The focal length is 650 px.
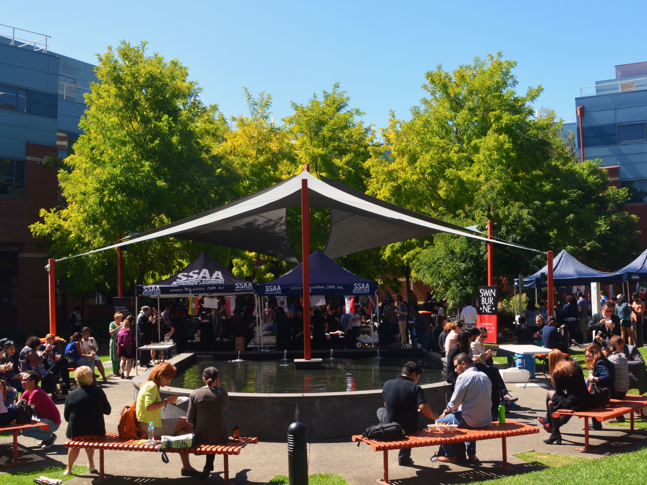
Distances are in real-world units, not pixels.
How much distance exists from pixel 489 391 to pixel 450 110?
23072 mm

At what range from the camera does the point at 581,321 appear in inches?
803

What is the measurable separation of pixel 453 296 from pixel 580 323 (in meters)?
5.18

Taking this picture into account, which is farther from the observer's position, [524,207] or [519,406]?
[524,207]

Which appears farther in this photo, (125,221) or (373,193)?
(373,193)

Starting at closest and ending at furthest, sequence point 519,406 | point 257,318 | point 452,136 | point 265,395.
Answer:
point 265,395
point 519,406
point 257,318
point 452,136

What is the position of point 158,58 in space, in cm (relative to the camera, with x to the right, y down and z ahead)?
(-678, -759, 2726)

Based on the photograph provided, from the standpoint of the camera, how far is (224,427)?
7.64 metres

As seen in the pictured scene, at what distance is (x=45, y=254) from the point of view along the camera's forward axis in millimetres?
31890

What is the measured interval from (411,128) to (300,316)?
44.7 ft

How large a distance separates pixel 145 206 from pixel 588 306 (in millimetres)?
16694

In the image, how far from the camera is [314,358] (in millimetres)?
14308

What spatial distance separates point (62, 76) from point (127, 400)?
1356 inches

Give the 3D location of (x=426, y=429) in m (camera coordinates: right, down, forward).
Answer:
(1.37, 2.49, 8.56)

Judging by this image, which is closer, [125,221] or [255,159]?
[125,221]

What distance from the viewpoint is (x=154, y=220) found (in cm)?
2711

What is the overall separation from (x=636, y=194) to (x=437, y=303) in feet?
84.3

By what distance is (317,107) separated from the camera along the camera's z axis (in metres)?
33.3

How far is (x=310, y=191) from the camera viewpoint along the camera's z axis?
14.3 meters

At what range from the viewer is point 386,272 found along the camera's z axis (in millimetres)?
33961

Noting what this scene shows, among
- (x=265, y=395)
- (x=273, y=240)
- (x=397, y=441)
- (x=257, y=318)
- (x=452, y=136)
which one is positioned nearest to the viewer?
(x=397, y=441)

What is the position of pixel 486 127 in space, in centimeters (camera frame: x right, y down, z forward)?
(715, -505, 2812)

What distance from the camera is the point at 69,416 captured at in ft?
26.2
